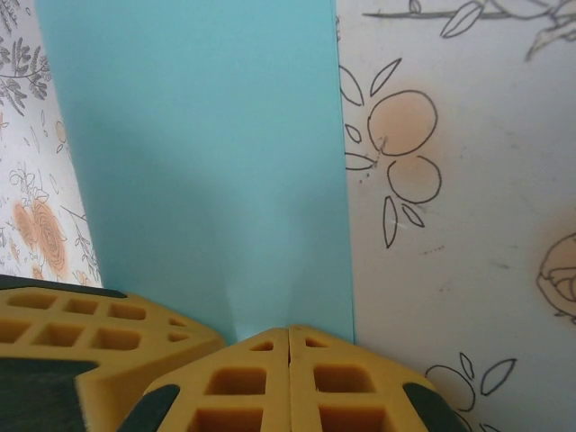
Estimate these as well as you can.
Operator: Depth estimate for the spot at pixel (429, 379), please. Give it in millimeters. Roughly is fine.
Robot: 71 mm.
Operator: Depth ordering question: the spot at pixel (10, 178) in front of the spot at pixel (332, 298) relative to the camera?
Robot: No.
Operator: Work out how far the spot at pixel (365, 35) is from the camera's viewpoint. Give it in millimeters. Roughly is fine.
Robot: 62 mm.
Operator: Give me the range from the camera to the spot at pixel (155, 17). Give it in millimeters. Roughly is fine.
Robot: 94 mm.
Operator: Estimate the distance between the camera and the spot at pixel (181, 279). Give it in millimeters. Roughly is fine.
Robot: 116 mm.
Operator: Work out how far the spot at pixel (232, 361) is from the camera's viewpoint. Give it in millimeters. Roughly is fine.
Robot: 73 mm.
